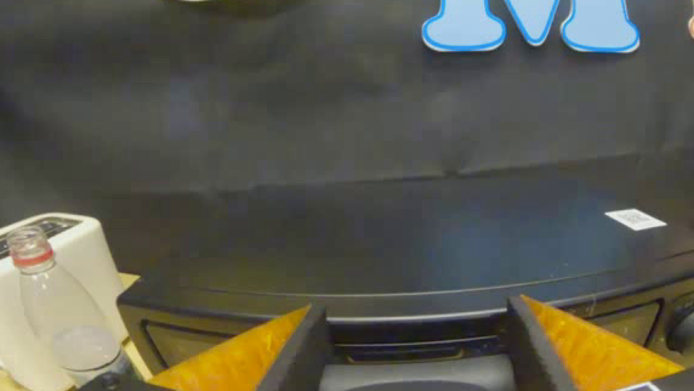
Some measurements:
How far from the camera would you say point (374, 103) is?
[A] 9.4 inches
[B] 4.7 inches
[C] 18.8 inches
[C]
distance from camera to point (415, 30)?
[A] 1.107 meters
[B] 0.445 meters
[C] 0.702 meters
[B]
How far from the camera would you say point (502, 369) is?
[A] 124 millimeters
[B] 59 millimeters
[A]
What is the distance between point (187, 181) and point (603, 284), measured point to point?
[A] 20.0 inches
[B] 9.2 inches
[A]
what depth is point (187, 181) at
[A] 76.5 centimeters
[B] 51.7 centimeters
[B]
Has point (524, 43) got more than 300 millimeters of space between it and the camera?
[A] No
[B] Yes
[B]
